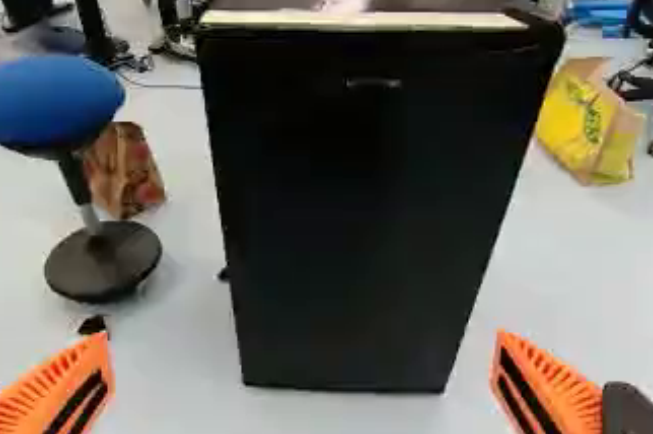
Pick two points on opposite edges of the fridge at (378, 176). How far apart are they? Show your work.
Actual size ≈ 44.3 cm
Opposite edges: (215, 176), (518, 176)
Size in pixels = 518 - 215 = 303 px
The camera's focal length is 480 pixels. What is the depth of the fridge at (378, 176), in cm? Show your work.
Distance from the camera = focal length * actual size / size in pixels = 480 * 44.3 / 303 = 70.2 cm
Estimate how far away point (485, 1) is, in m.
0.683
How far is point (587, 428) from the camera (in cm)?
12.4
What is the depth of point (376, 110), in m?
0.647
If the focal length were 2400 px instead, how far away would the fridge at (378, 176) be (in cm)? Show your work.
Distance from the camera = focal length * actual size / size in pixels = 2400 * 44.3 / 303 = 350.9 cm
